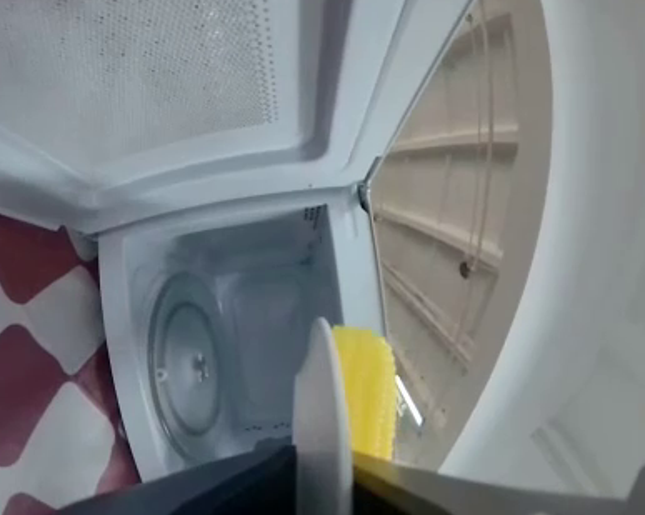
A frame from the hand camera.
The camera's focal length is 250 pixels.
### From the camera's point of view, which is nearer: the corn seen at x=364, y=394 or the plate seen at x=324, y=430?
plate

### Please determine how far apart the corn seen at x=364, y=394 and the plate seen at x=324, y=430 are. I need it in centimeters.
3.6

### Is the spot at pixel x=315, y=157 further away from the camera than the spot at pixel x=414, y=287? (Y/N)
N

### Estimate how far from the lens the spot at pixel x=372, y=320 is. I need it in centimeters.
18.9

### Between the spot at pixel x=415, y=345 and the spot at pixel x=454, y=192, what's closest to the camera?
spot at pixel x=454, y=192

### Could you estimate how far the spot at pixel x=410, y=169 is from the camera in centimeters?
431.0

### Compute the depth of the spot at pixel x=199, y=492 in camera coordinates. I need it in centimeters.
4.2

